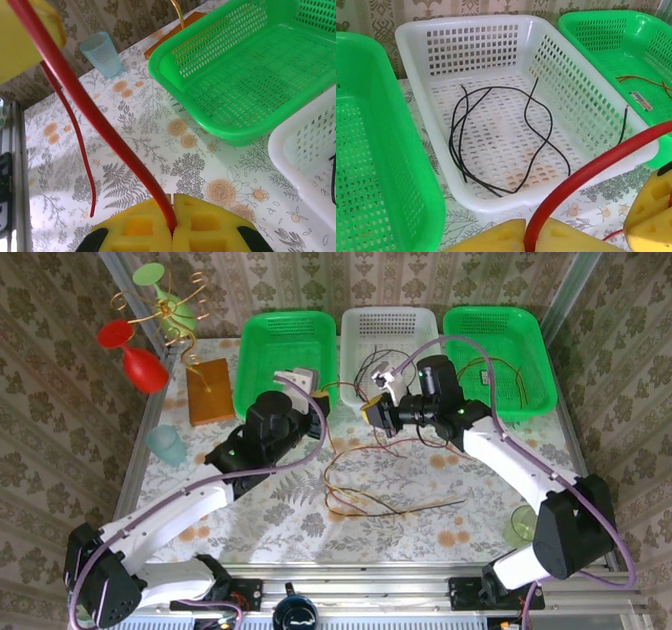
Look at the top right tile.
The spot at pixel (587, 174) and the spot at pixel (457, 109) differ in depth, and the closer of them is the spot at pixel (587, 174).
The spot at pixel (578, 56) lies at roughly 49.9 centimetres from the camera.
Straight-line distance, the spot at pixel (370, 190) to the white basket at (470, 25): 30.0 centimetres.
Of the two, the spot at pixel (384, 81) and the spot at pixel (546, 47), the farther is the spot at pixel (546, 47).
